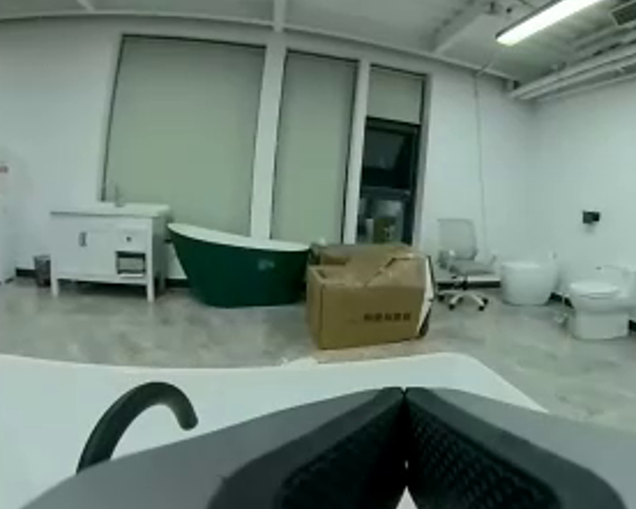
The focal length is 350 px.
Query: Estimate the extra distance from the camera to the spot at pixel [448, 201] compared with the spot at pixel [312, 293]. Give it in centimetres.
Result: 126cm
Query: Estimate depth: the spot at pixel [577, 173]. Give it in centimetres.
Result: 305cm
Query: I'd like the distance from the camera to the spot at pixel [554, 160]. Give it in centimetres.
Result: 338cm
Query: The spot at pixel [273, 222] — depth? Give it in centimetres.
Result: 372cm
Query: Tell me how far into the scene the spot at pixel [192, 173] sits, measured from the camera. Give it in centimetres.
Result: 353cm
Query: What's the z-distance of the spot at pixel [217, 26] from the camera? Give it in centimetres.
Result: 327cm
